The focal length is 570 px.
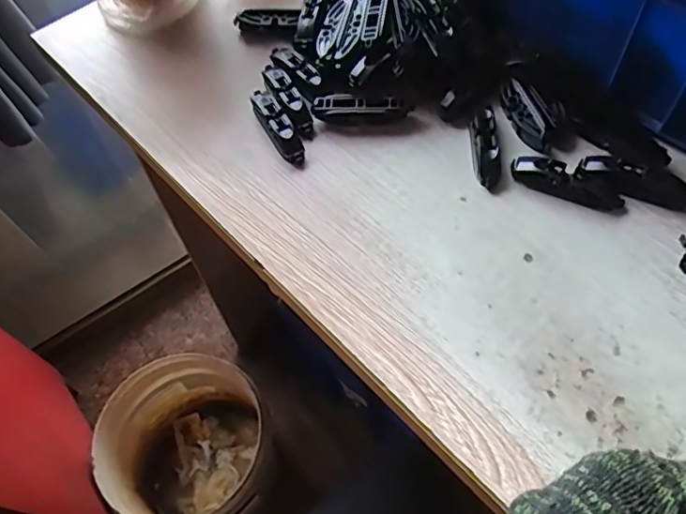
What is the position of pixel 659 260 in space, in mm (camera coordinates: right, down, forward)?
(219, 2, 393)

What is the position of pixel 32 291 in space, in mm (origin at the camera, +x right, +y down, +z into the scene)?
(-704, 78, 1287)

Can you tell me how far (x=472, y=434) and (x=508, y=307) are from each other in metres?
0.091

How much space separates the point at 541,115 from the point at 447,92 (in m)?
0.077

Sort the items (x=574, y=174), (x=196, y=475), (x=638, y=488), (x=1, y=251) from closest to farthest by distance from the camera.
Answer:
(x=638, y=488), (x=574, y=174), (x=196, y=475), (x=1, y=251)

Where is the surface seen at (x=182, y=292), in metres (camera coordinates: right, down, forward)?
(-0.357, 0.078, 1.264)

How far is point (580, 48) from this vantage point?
0.442 meters

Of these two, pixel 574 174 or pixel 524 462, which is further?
pixel 574 174

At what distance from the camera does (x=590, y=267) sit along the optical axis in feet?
1.294

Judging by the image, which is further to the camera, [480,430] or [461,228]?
[461,228]

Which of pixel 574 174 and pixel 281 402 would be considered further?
pixel 281 402

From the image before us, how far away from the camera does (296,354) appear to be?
1.147 meters

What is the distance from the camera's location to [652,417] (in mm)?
337

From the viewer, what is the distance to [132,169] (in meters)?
1.235

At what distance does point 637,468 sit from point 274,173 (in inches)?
12.57

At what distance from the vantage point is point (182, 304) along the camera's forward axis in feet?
4.129

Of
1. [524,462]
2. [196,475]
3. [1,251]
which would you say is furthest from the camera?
[1,251]

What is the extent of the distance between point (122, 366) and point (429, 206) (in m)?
0.951

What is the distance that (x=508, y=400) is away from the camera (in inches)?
13.75

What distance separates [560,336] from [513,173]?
0.133 meters

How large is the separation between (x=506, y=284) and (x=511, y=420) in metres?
0.094

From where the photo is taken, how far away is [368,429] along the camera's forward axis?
119.5cm

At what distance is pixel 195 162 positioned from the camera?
46.9 centimetres
